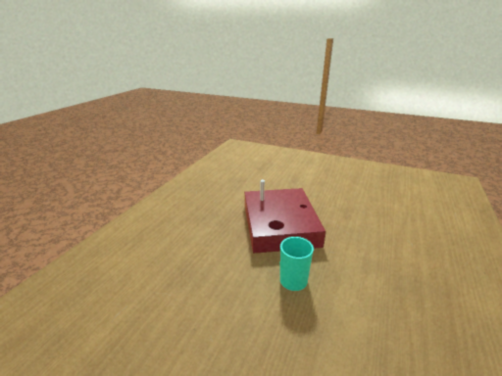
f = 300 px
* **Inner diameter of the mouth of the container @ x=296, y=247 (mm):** 32
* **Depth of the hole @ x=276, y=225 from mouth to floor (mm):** 14
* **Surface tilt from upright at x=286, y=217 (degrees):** 89
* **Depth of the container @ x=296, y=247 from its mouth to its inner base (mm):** 46
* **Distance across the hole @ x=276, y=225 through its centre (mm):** 21
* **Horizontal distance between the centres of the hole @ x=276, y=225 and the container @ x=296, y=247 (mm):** 70
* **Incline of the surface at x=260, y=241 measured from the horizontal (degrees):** 88
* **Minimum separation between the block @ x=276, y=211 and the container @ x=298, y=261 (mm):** 33
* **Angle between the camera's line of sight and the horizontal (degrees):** 30
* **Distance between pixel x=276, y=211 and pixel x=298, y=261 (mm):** 121
